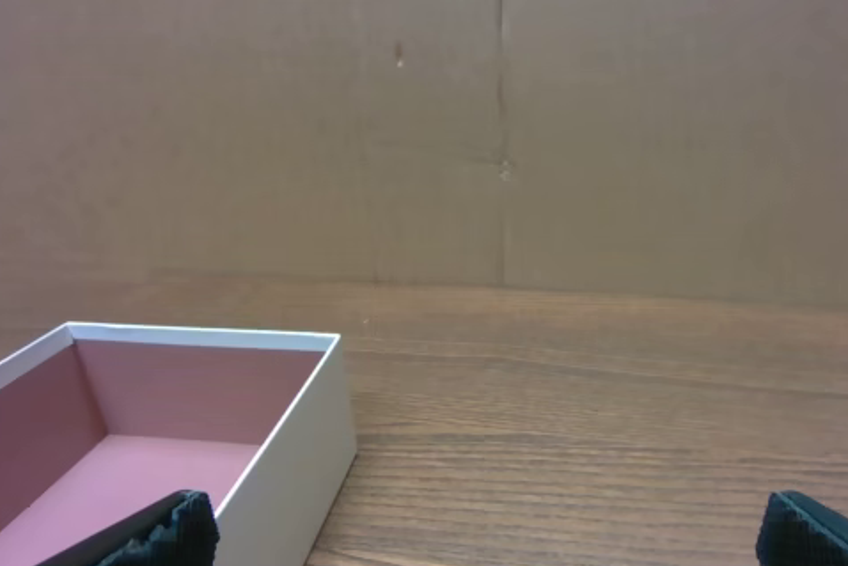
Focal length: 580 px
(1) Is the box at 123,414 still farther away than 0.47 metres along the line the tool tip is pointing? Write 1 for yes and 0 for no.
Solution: 0
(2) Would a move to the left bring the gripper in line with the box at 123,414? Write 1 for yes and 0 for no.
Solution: 1
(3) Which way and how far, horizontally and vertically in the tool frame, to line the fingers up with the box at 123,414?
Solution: left by 0.254 metres / down by 0.161 metres
